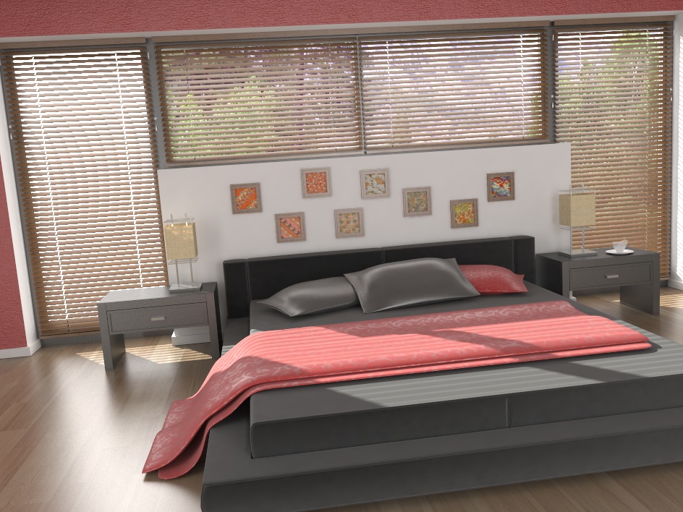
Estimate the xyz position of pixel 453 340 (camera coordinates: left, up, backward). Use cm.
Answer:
(-50, -37, -285)

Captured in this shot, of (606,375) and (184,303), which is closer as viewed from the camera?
(606,375)

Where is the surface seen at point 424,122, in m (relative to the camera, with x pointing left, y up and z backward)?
(-0.62, 1.00, -4.79)

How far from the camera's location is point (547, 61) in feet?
15.8

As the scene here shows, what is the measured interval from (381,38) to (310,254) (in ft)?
5.40

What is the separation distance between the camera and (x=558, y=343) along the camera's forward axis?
2721 millimetres

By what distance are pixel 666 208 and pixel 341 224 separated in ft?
8.73

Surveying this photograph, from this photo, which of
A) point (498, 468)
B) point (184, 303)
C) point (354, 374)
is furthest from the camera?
point (184, 303)

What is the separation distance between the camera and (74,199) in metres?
4.52

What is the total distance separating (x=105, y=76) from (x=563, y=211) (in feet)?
10.8

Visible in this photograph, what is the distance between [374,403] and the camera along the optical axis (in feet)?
7.57

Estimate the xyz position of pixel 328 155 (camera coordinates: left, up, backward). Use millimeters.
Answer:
(97, 730, -4645)

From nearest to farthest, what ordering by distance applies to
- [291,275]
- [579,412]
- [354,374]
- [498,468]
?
[498,468] → [579,412] → [354,374] → [291,275]

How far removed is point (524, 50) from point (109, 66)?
2.97m

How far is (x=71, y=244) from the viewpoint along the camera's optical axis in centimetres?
448

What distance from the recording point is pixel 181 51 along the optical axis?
442 cm

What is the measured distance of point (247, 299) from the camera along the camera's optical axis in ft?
14.0

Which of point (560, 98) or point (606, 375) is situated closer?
point (606, 375)

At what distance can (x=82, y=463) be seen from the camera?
267 centimetres

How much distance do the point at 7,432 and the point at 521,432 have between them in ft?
7.80

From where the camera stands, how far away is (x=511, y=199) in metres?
4.60

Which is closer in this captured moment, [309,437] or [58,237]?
[309,437]

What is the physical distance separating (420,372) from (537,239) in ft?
7.99
